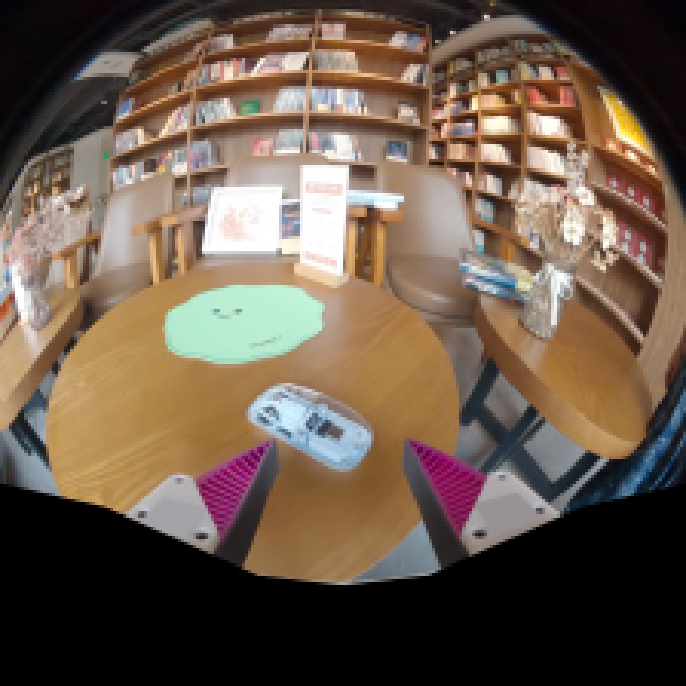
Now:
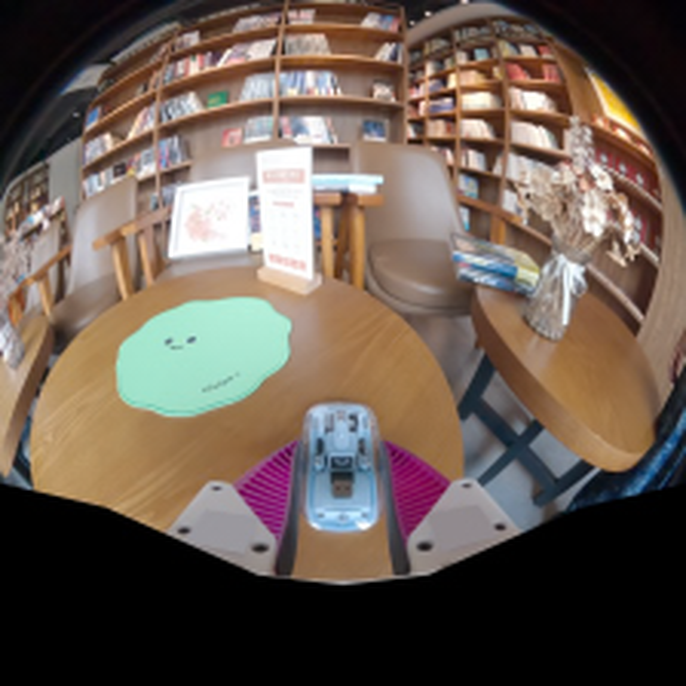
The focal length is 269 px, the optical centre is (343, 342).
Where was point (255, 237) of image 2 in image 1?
[285, 242]
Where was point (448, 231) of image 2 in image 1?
[460, 248]
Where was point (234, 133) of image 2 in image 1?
[264, 142]
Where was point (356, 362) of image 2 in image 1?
[376, 336]
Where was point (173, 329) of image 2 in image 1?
[219, 303]
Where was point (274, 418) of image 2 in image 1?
[309, 368]
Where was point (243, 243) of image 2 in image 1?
[273, 247]
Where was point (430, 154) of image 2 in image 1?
[448, 178]
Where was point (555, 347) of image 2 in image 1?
[546, 346]
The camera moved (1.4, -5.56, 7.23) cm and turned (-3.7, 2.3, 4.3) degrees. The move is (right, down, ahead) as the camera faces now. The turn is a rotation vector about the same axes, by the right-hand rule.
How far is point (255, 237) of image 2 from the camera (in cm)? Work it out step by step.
Match in image 1: (285, 242)
Lens distortion: too large to triangulate
Depth by eye: about 82.2 cm
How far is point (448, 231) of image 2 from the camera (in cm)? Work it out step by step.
Match in image 1: (460, 248)
Lens distortion: too large to triangulate
Depth by eye: about 100.5 cm
